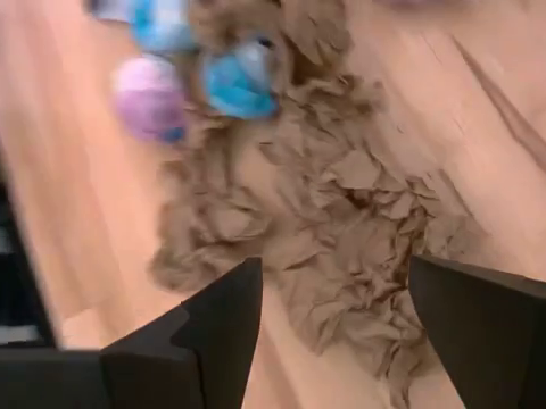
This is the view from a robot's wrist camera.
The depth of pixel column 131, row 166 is 0.237 metres.
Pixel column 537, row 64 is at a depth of 0.159 metres.
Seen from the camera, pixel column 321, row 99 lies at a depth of 0.191 metres.
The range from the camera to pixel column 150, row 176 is 0.231 metres.
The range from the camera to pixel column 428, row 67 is 0.176 metres.
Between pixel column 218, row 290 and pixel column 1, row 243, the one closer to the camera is pixel column 218, row 290.
